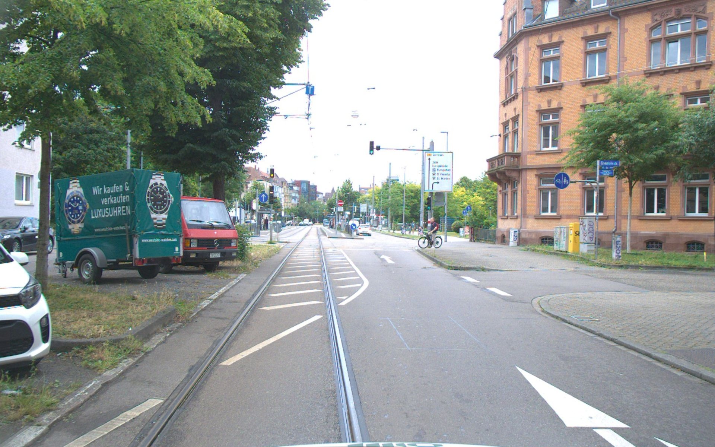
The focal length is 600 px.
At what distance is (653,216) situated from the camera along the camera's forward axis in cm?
3185

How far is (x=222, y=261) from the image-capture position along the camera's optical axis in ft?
52.1

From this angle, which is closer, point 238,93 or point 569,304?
point 569,304

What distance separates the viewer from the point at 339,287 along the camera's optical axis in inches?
547

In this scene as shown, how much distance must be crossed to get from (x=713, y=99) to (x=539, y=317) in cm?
1582

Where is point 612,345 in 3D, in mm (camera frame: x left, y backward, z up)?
(-3274, -7915, -1580)

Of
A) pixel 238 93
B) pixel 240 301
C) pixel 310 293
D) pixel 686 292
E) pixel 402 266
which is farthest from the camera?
pixel 402 266

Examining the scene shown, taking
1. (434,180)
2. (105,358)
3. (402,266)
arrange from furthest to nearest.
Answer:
1. (434,180)
2. (402,266)
3. (105,358)

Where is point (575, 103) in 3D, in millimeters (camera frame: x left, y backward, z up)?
(-12193, -34527, 6346)

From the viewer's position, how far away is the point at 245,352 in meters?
7.03

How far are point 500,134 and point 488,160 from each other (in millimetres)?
2059

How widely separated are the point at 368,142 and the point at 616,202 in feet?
48.5

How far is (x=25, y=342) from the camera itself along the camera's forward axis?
5341mm

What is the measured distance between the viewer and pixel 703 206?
1394 inches

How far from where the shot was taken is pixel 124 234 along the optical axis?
1264 cm

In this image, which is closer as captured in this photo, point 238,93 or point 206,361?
point 206,361

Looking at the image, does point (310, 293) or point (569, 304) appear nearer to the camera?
point (569, 304)

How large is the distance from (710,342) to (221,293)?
28.1 feet

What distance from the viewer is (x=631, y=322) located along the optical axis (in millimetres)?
9499

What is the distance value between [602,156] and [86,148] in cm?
4458

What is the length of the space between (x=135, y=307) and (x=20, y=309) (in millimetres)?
3707

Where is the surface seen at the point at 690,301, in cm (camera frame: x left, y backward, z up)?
(-677, -1244, -161)

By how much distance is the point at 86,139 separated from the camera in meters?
52.4
